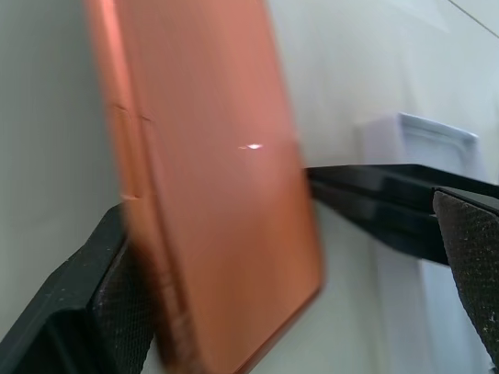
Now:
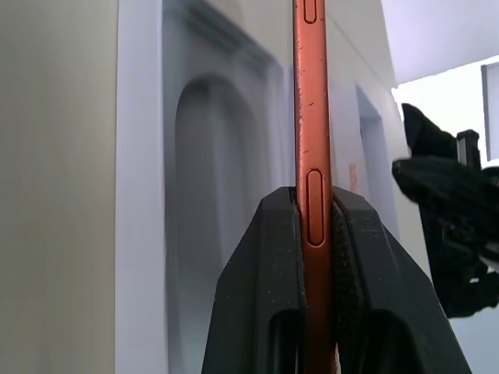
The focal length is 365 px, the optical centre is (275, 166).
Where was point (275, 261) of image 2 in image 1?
on the gripper
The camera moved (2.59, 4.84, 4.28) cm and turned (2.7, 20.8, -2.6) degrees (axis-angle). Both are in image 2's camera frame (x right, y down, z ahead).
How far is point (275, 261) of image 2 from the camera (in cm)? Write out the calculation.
Same point in image 1: it moves with the camera, so can't triangulate
Estimated depth ~ 6.4 cm
